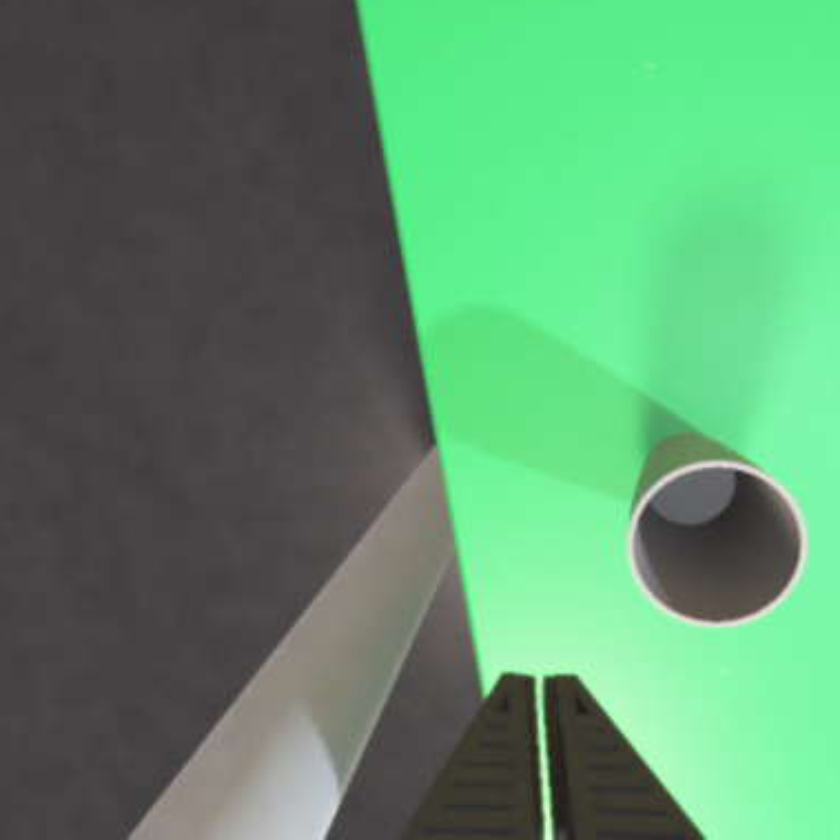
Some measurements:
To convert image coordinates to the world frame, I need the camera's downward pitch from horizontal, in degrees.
Approximately 73 deg

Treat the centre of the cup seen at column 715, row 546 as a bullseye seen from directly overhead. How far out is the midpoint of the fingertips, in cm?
Approximately 4.4 cm

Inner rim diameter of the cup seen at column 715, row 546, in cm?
Approximately 4.4 cm

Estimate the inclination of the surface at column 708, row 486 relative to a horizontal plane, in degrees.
Approximately 0 deg

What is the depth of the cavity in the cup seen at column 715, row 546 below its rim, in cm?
Approximately 6.1 cm

